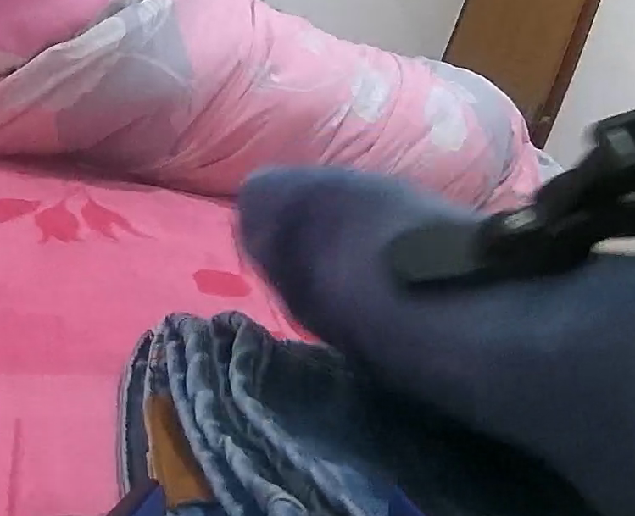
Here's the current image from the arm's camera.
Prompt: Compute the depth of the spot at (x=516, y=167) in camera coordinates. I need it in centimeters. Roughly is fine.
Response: Roughly 106 cm.

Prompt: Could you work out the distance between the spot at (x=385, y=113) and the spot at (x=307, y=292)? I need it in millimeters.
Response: Estimated: 595 mm.

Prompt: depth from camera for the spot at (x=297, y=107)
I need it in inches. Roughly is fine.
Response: Looks like 26 in.

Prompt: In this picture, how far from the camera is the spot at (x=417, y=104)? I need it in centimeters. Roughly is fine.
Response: Depth: 83 cm.

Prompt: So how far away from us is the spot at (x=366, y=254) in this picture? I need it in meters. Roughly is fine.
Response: The spot at (x=366, y=254) sits about 0.20 m away.

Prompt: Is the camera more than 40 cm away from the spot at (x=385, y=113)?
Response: yes

